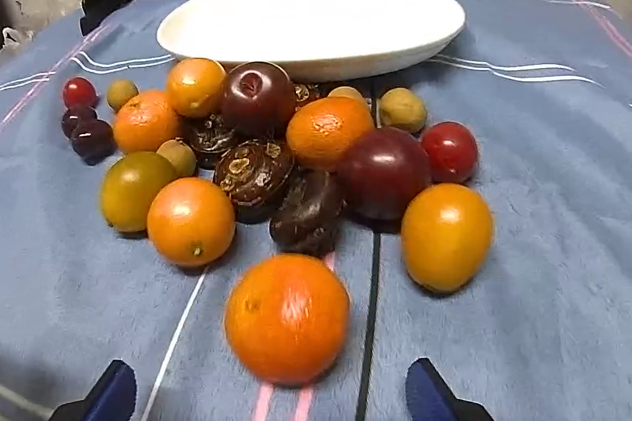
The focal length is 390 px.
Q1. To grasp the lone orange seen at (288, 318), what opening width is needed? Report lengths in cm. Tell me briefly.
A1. Around 4.0 cm, I'd say.

